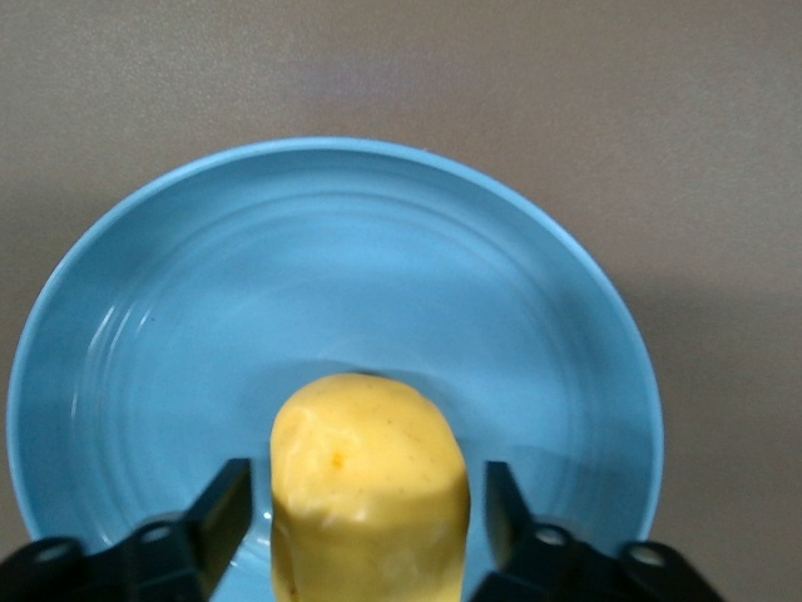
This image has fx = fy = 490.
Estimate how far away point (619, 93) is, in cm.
14.7
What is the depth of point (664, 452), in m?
0.171
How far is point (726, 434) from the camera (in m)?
0.169
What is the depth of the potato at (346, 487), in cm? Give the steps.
Physical size ≈ 5.6 cm
Edges: (271, 487), (469, 487)
Apparent size = 469 - 271 = 198 px
Distance from the camera = focal length × physical size / apparent size = 490 × 5.6 / 198 = 13.9 cm
